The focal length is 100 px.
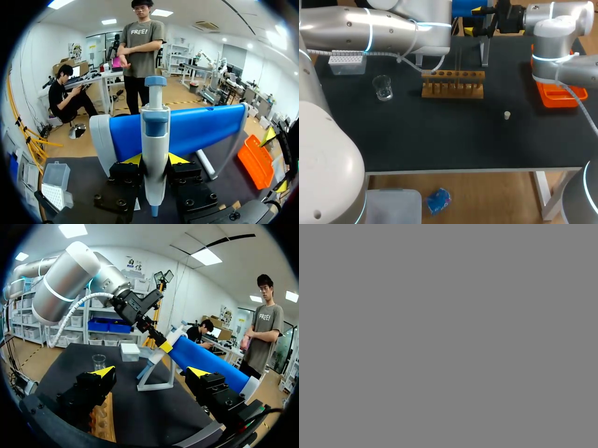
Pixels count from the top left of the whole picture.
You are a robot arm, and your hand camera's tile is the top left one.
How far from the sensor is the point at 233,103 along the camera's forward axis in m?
2.529

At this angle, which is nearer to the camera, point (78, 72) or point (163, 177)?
point (163, 177)

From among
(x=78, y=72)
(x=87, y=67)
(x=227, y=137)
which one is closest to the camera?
(x=227, y=137)

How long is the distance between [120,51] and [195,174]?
101.6 cm

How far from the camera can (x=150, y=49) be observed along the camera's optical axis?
712mm

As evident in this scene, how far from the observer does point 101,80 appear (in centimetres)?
124.9

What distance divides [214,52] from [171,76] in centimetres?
321.8

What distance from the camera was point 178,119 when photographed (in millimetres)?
108

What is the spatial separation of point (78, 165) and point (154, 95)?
40.1 cm

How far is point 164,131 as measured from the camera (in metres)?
0.078

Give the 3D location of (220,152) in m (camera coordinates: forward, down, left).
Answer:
(0.358, 0.162, -0.304)

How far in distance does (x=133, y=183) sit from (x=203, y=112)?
0.114 metres

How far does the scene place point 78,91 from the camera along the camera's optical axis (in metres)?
0.989

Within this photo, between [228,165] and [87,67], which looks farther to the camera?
[87,67]

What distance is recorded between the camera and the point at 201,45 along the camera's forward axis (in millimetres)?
3611

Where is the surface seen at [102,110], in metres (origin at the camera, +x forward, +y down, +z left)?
(1.858, -0.129, 1.080)

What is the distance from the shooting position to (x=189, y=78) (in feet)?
13.311
